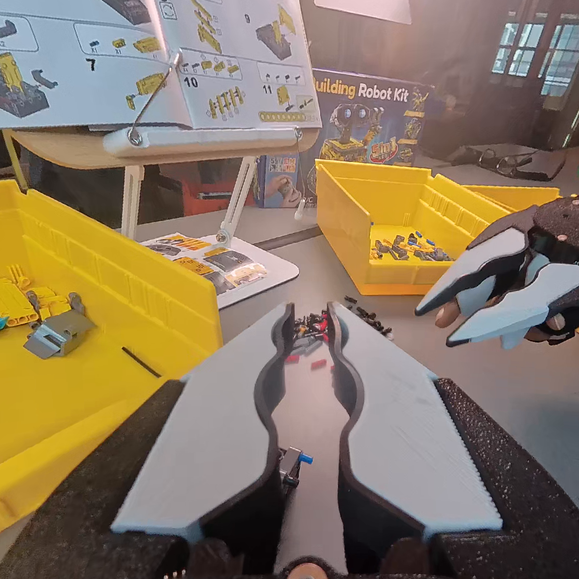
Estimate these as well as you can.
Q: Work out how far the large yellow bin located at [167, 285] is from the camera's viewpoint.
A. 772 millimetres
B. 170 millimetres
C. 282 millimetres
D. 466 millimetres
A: C
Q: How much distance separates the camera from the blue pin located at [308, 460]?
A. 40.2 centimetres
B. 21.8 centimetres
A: B
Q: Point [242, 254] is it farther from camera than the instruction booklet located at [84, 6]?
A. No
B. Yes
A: B
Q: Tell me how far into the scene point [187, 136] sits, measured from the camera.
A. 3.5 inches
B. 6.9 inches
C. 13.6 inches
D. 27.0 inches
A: C
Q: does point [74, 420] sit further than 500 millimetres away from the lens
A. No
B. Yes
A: A
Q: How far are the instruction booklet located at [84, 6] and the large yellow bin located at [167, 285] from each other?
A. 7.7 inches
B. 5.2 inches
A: A
